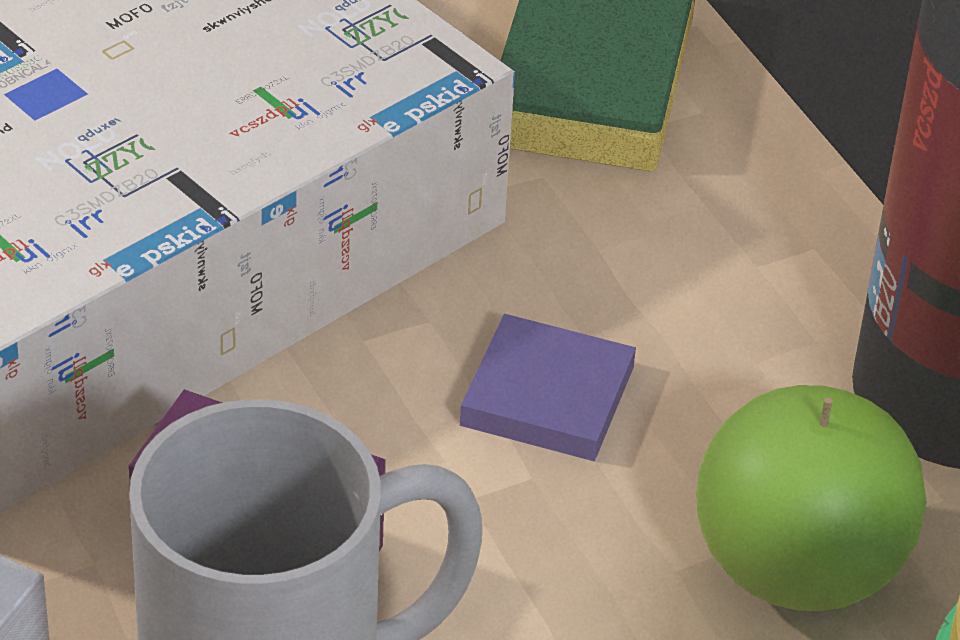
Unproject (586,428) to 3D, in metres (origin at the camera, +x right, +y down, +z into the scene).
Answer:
(0.035, 0.035, 0.950)

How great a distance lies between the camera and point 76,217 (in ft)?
3.027

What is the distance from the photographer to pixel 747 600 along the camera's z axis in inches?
35.93

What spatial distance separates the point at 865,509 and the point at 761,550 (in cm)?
3.4

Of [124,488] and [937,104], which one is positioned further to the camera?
[124,488]

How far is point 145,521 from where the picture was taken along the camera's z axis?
0.781m

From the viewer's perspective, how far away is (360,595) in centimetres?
79.6

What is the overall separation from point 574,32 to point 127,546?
0.279m

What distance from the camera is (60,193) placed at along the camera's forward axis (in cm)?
93.0

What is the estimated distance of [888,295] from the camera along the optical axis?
935 mm

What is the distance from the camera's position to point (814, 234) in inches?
40.86

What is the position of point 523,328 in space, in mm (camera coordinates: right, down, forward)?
(15, 3, 983)

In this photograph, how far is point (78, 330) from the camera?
0.900m

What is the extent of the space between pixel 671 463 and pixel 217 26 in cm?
21.6

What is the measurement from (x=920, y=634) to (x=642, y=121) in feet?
0.756

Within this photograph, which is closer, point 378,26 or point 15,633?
point 15,633

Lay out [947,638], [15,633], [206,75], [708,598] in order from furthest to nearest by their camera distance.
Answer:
[206,75]
[708,598]
[15,633]
[947,638]

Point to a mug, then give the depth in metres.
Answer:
(280,519), 0.845 metres
